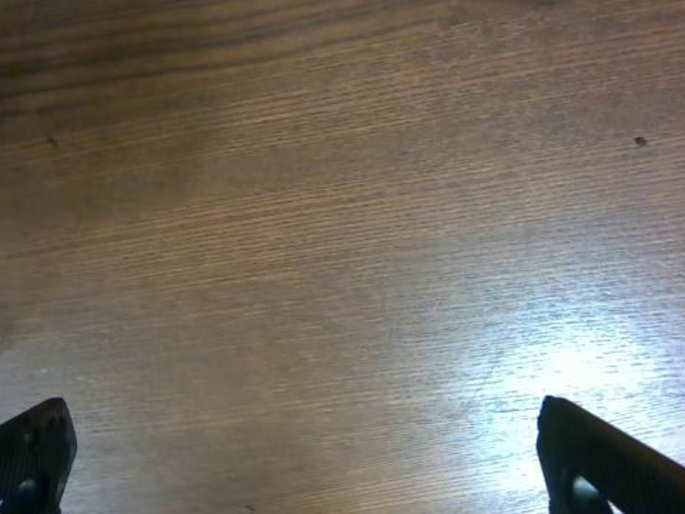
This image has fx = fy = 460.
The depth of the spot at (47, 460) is 81 millimeters.
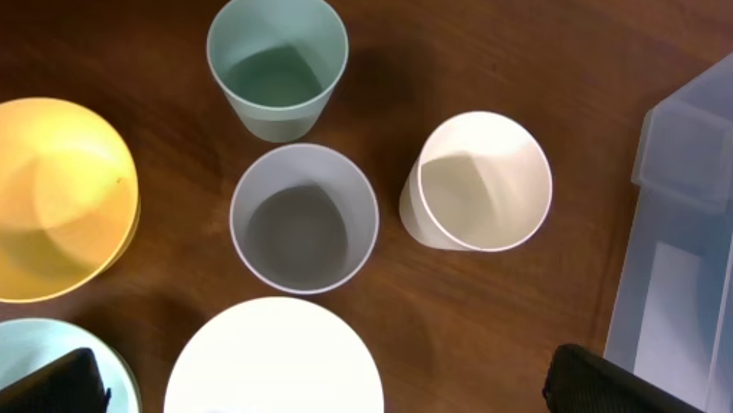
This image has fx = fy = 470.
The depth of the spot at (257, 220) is 298 millimeters.
